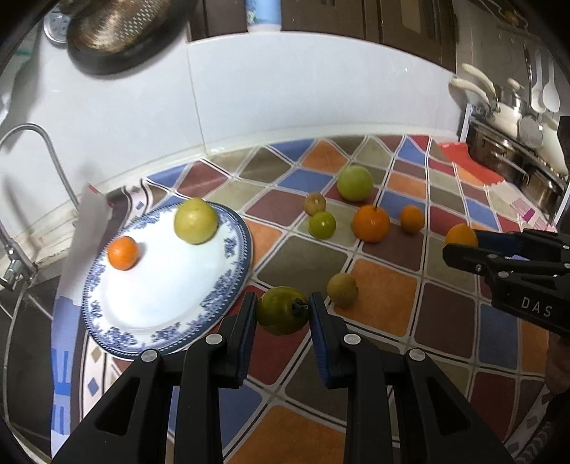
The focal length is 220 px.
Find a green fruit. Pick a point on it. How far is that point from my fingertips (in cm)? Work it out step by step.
Where the fingertips would meet: pixel (282, 299), depth ≈ 13.1 cm
Green fruit: pixel (281, 314), depth ≈ 10.4 cm
Ahead = object depth − fingertip depth = 10.4 − 13.1 = -2.7 cm
Right of the fingertips ≈ 0.0 cm
Down from the fingertips ≈ 0.1 cm
Straight-line distance = √(ahead² + right² + down²) = √((-2.7)² + 0.0² + 0.1²) = 2.7 cm
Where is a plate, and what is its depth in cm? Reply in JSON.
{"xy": [228, 303], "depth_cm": 16.9}
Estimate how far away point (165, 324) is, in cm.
16.3
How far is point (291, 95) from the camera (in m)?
0.32
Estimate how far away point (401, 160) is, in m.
0.39
